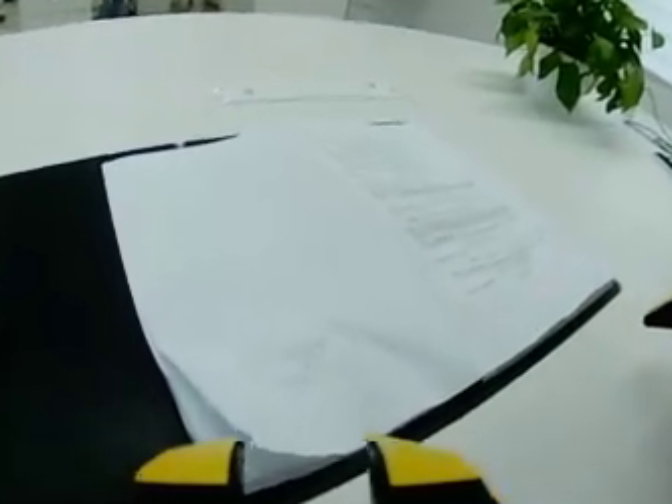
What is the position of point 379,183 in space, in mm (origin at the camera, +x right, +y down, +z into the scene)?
(38, -60, 368)

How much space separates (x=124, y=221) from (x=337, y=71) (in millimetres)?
479

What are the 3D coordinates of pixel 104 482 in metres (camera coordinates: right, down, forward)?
(-0.099, 0.102, 0.146)

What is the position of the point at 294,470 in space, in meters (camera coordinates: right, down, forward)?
(-0.017, 0.097, 0.172)

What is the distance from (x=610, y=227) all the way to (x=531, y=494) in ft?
1.22

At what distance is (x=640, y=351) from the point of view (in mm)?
281

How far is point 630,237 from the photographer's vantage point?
1.417ft

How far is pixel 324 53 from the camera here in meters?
0.72

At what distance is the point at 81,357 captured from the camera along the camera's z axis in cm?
19.0

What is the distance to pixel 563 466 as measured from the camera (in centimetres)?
19.6

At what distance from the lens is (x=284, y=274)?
0.865 feet

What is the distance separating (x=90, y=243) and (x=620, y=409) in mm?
380

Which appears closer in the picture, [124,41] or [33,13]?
[124,41]

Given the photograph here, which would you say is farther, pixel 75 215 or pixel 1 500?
pixel 75 215

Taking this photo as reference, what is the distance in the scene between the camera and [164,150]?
0.36 m

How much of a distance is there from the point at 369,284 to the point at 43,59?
0.65 m

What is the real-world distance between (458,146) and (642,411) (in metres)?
0.36

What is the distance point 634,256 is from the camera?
399 mm

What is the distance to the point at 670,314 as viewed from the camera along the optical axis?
9.17 inches

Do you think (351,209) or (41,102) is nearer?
(351,209)

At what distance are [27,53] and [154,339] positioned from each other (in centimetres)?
68.6

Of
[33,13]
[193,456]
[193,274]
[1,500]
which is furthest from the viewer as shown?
[33,13]

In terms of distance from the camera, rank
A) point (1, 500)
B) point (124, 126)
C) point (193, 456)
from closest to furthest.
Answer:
point (193, 456), point (1, 500), point (124, 126)
